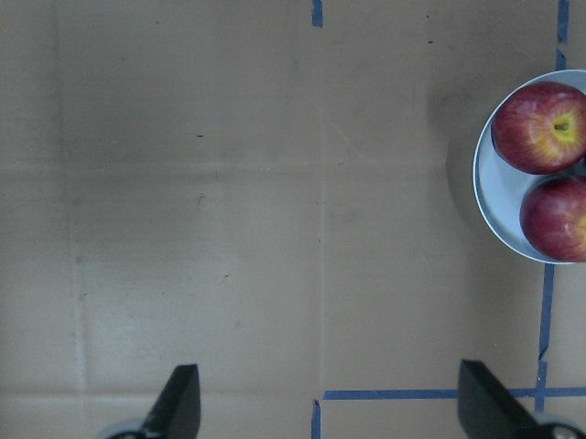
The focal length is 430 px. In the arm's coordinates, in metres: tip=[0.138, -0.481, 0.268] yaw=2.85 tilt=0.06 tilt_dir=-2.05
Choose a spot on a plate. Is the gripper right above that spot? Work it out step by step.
Plate: pixel (501, 187)
Going straight down, the gripper lands at: (306, 265)
Gap right in the image ≈ 0.191 m
Gap up in the image ≈ 0.075 m
Image right, in the arm's axes = (cos(yaw), sin(yaw)) = (cos(2.85), sin(2.85)) = (-0.958, 0.287)
Image up, in the arm's axes = (-sin(yaw), cos(yaw)) = (-0.287, -0.958)
Move = gap right × image right + gap up × image up = 0.191 × (-0.958, 0.287) + 0.075 × (-0.287, -0.958) = (-0.205, -0.017) m
New position = tip + move = (0.138, -0.481) + (-0.205, -0.017) = (-0.067, -0.498) m
Length of the move = √((-0.205)² + (-0.017)²) = 0.206 m
Lined up (within 0.02 m)? 0.206 ≥ 0.02, so no
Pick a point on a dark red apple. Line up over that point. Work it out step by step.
Dark red apple: pixel (537, 127)
Going straight down, the gripper lands at: (306, 265)
Gap right in the image ≈ 0.191 m
Gap up in the image ≈ 0.122 m
Image right, in the arm's axes = (cos(yaw), sin(yaw)) = (cos(2.85), sin(2.85)) = (-0.958, 0.287)
Image up, in the arm's axes = (-sin(yaw), cos(yaw)) = (-0.287, -0.958)
Move = gap right × image right + gap up × image up = 0.191 × (-0.958, 0.287) + 0.122 × (-0.287, -0.958) = (-0.218, -0.062) m
New position = tip + move = (0.138, -0.481) + (-0.218, -0.062) = (-0.080, -0.543) m
Length of the move = √((-0.218)² + (-0.062)²) = 0.227 m
Already lined up (within 0.02 m)? 0.227 ≥ 0.02, so no
